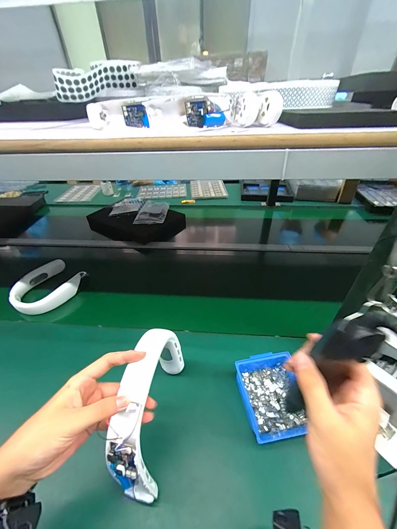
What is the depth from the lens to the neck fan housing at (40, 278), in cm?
68.3
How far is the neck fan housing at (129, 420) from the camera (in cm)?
35.3
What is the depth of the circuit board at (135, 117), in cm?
40.4
